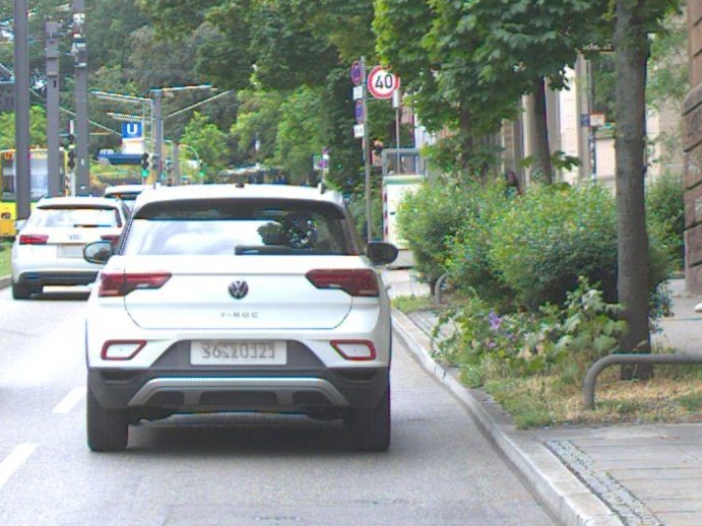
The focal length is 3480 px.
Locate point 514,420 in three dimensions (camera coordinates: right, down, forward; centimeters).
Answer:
(101, 98, 2164)

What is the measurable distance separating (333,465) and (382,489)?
1417 millimetres

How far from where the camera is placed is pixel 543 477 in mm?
18478

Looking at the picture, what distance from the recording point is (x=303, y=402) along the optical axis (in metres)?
19.1

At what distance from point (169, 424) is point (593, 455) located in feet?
8.89

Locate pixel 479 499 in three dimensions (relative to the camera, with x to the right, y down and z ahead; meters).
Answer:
(0.64, 1.17, 17.30)

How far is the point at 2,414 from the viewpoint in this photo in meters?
23.5

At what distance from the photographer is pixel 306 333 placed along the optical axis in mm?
19050

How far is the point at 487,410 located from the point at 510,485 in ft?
18.8

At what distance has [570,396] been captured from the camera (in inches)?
840

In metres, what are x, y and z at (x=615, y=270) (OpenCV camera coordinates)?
(1.67, 0.05, 22.08)

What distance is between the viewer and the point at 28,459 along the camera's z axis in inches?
778

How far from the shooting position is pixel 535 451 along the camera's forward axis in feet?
63.8

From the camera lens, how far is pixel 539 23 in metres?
26.5

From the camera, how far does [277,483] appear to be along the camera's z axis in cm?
1817
